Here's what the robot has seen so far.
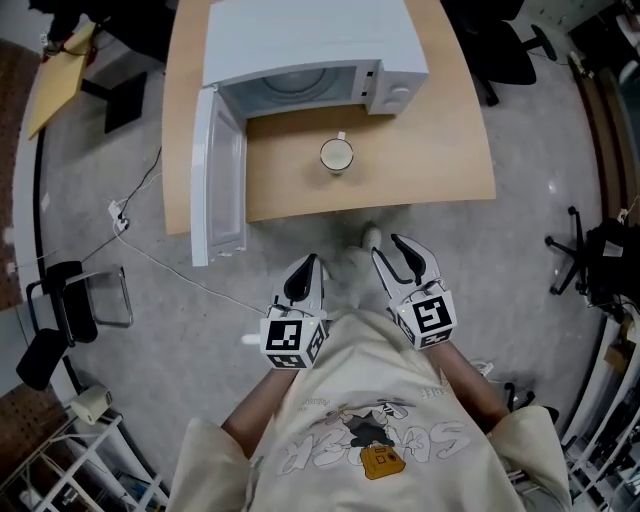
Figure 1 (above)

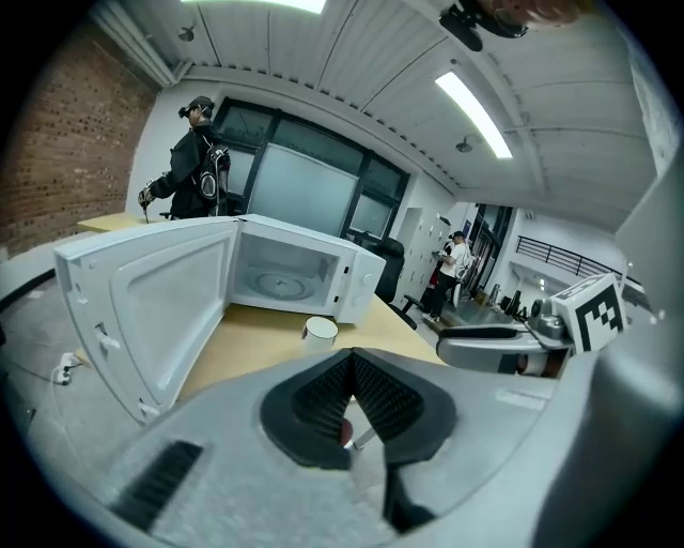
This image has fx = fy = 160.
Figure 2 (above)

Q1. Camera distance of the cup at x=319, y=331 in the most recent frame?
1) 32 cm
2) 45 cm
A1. 1) 32 cm

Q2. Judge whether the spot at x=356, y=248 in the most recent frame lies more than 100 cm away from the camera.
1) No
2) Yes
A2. 1) No

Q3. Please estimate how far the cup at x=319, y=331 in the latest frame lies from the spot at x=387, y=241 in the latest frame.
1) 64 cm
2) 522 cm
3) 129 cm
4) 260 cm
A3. 3) 129 cm

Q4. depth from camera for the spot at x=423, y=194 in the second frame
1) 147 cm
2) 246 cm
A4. 2) 246 cm

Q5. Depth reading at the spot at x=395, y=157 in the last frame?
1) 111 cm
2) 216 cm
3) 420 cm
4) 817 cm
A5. 2) 216 cm

